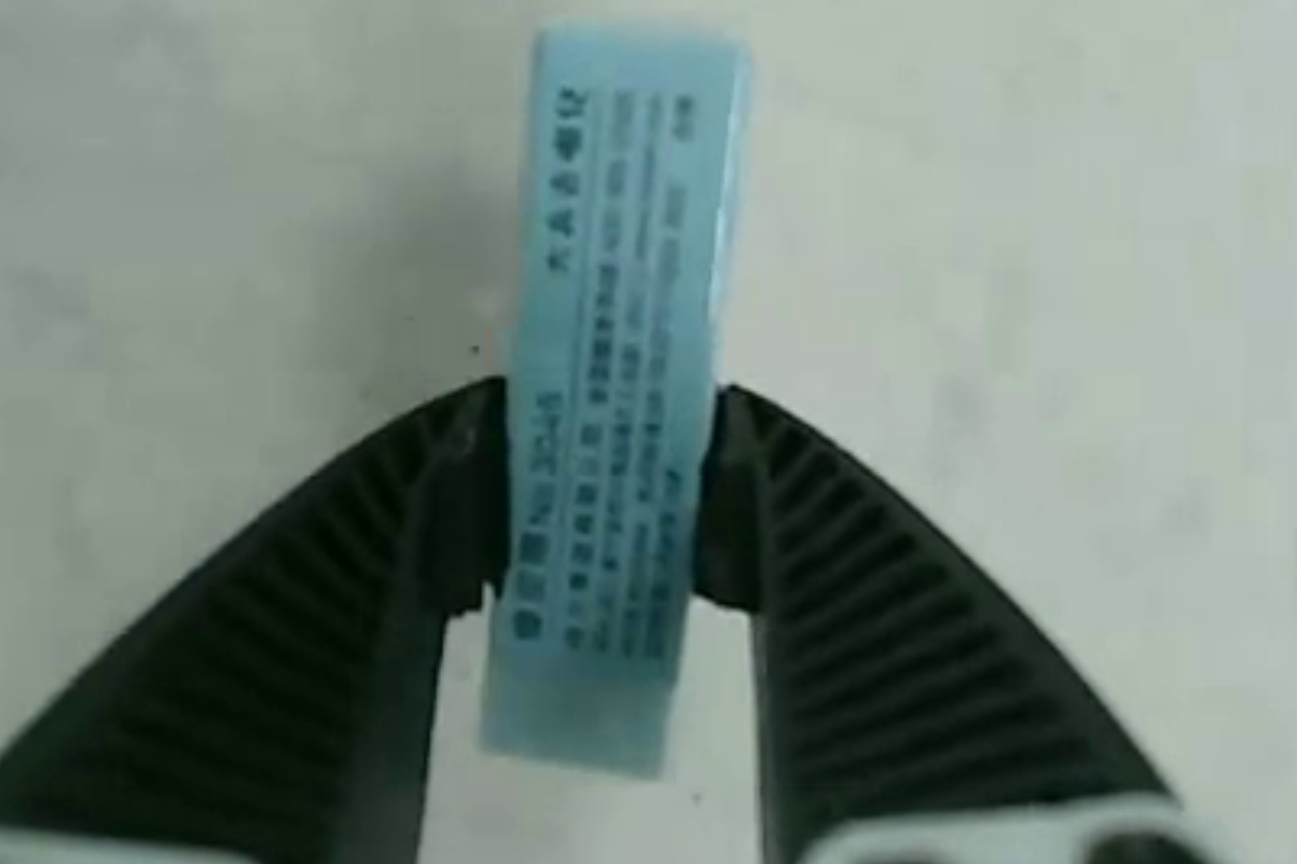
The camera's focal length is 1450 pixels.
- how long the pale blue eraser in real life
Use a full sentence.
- At its longest, the pale blue eraser measures roughly 6.4 cm.
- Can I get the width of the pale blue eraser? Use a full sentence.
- The physical width of the pale blue eraser comes out to 1.7 cm.
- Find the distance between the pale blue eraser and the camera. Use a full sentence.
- Looking through the camera, the pale blue eraser is about 11.9 cm away.
